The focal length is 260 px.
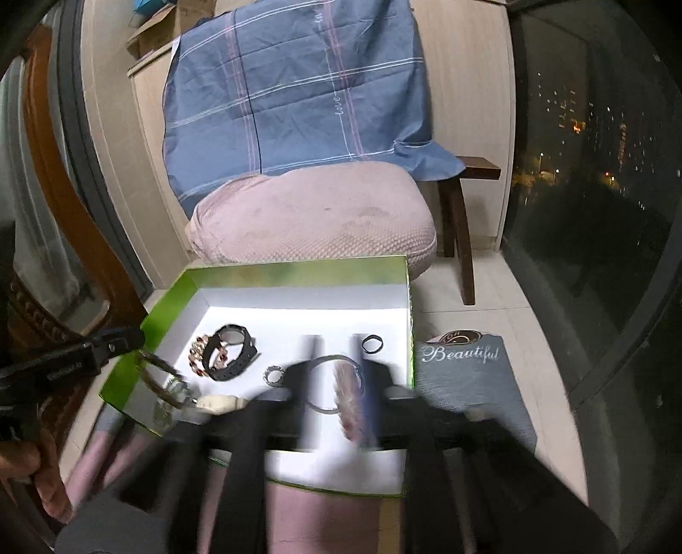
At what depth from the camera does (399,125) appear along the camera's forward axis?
28.74 inches

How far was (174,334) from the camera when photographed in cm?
27.6

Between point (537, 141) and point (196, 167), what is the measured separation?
1196 millimetres

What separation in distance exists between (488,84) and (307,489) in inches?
43.25

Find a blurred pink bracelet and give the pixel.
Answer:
(352,396)

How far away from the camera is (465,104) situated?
2.239 feet

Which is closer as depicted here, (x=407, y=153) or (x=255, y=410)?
(x=255, y=410)

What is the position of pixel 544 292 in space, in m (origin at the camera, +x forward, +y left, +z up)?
(0.700, -0.713, -0.054)

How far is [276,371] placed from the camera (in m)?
0.25

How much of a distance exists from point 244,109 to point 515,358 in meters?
1.18

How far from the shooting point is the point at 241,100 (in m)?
0.70

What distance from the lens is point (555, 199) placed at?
599 millimetres

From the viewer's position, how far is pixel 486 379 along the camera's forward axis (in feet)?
0.66

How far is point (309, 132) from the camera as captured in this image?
30.18 inches

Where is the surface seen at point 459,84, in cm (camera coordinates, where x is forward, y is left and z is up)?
(63.8, -41.4, 65.3)

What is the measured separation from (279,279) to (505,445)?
0.27 m

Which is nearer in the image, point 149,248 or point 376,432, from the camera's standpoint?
point 376,432

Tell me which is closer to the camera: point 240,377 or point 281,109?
point 240,377
